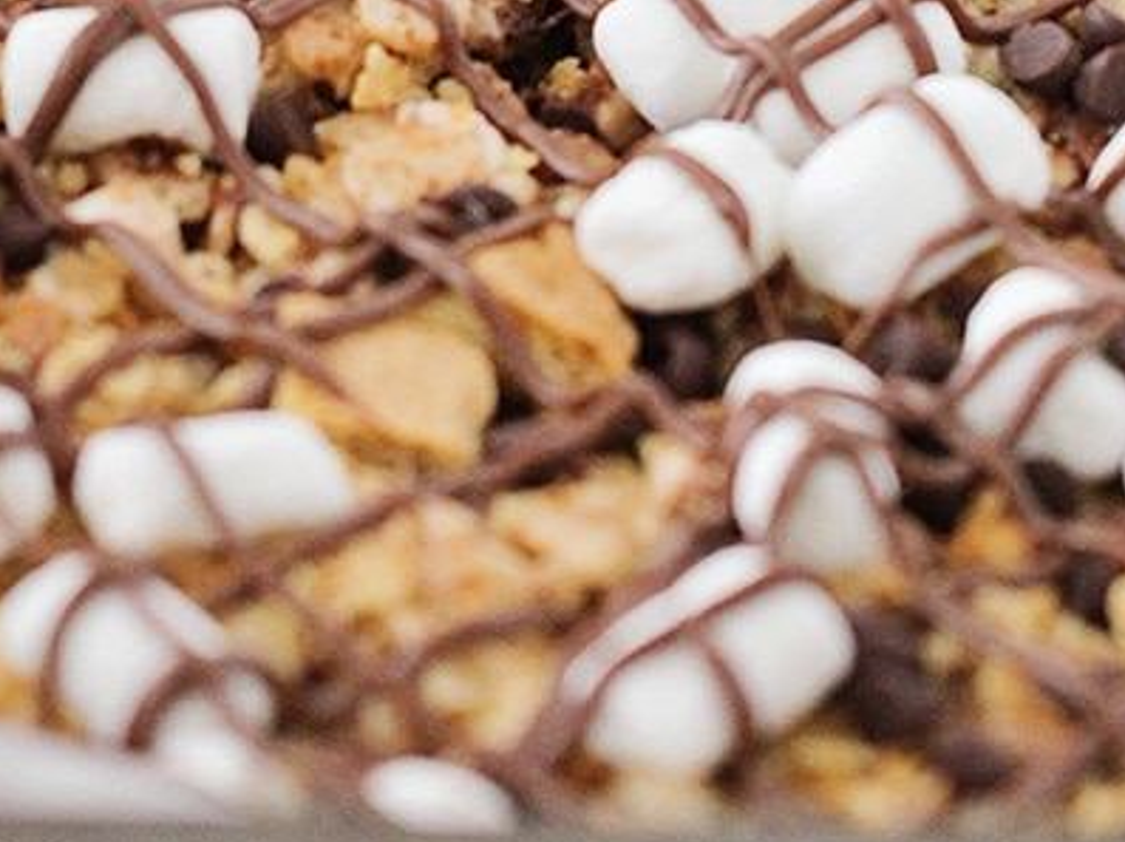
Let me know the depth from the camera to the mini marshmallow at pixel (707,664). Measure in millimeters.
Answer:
222
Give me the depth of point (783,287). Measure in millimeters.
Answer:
243
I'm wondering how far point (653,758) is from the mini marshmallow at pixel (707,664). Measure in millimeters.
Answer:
5
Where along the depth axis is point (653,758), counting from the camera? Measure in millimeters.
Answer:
222
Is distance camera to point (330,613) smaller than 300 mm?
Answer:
yes
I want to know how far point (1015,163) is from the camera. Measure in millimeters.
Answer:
243
